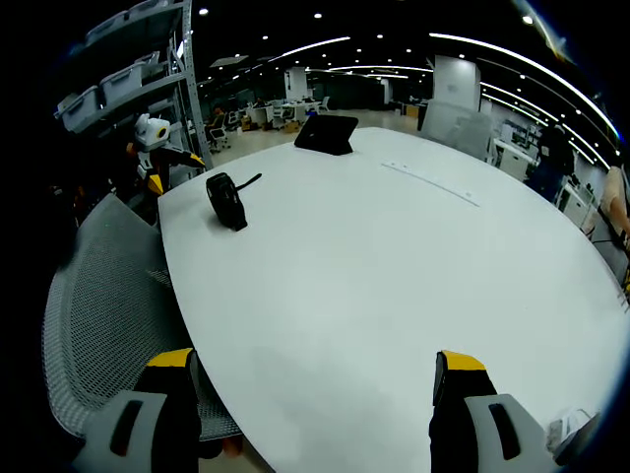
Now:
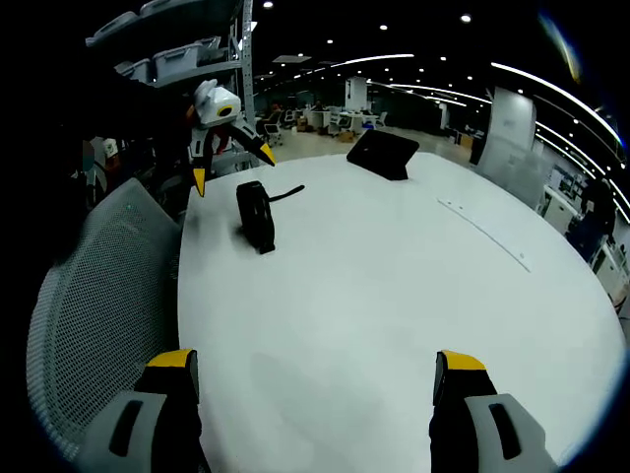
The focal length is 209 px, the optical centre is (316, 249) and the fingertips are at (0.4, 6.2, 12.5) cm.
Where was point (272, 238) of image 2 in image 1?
[244, 217]
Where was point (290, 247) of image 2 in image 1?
[261, 230]
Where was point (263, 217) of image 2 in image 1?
[233, 200]
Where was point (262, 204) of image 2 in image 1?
[231, 189]
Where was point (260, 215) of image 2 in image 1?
[230, 199]
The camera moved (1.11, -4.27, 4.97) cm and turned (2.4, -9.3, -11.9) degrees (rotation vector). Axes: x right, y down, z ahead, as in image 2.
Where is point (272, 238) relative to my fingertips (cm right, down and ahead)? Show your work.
Same point in image 1: (244, 217)
Lens distortion: too large to triangulate
Estimated depth: about 31.0 cm
Right of the camera = (x - centre x) * depth / focal length = (272 - 316) * 31.0 / 209 = -6.5 cm
Down from the camera = (y - centre y) * depth / focal length = (238 - 249) * 31.0 / 209 = -1.6 cm
From the fingertips = (right, down, depth) - fingertips = (-6.5, -1.6, 31.0) - (0.4, 6.2, 12.5) = (-6.9, -7.8, 18.5) cm
Between the fingers? no
